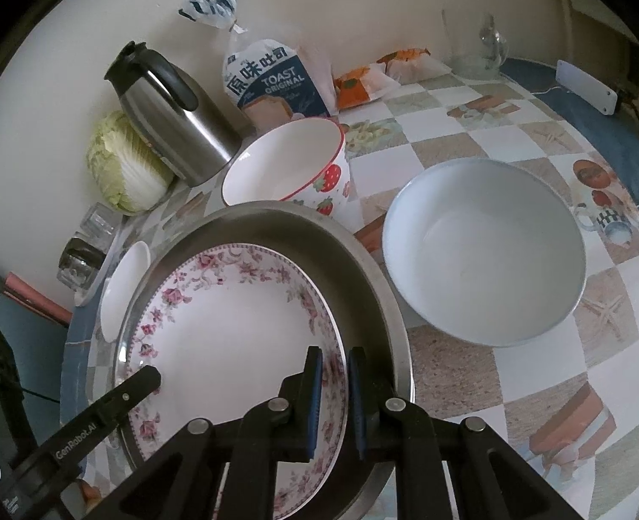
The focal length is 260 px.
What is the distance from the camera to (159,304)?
0.587ft

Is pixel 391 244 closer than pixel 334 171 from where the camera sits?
Yes

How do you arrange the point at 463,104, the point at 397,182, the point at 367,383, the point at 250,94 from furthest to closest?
the point at 250,94
the point at 463,104
the point at 397,182
the point at 367,383

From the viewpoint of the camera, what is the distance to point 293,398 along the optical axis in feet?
0.255

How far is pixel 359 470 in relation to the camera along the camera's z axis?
82mm

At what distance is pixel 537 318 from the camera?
0.092m

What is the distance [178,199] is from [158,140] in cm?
11.7

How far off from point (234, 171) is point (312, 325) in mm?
168

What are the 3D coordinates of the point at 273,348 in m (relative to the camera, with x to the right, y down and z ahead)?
(-0.027, 0.051, 0.147)

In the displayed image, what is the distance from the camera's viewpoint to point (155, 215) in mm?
419

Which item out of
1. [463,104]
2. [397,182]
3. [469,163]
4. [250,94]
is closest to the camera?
[469,163]

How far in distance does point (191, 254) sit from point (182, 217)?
205 millimetres

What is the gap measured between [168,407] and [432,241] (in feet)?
0.730

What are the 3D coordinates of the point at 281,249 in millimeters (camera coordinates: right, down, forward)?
(-24, -7, 164)

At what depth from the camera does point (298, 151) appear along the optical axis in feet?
0.783

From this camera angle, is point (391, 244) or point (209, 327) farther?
point (209, 327)

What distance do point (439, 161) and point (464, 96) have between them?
0.498 ft

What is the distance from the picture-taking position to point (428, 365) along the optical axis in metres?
0.138

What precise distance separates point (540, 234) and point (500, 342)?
0.256 ft

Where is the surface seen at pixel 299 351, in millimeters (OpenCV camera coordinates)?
(-12, 51, 139)

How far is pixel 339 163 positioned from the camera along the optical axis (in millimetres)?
179

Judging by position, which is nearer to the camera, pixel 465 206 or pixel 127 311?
pixel 465 206

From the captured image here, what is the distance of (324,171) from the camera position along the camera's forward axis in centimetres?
17.0
